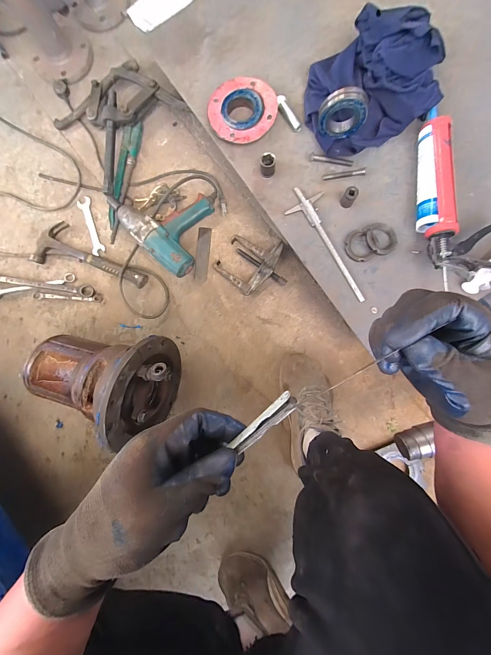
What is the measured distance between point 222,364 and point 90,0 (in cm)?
112.6

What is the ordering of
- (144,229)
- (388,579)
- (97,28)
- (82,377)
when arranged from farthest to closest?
(97,28)
(144,229)
(82,377)
(388,579)

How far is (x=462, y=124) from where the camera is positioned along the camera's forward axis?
22.26 inches

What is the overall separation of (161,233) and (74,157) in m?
0.40

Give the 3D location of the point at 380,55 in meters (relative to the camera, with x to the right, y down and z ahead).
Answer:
(0.269, -0.544, 0.497)

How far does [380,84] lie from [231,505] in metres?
1.02

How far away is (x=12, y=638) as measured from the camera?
0.540ft

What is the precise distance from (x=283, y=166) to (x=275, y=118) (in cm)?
10.2

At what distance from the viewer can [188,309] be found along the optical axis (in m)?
0.67

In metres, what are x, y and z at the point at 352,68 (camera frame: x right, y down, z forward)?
(0.233, -0.564, 0.542)

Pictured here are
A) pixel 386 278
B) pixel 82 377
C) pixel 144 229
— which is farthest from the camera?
pixel 144 229

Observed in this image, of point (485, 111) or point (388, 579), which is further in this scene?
point (485, 111)

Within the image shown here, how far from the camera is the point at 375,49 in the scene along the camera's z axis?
499 mm

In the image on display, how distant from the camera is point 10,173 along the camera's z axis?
0.72m

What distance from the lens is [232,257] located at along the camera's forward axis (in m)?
0.68

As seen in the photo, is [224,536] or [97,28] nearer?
[224,536]

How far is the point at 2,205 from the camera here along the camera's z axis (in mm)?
716

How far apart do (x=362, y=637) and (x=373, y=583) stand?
0.085 feet

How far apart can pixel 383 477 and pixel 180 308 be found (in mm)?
567

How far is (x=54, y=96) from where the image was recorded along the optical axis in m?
0.73

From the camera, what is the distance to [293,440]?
0.58 meters

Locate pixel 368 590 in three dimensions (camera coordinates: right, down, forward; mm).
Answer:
(77, 165, 156)
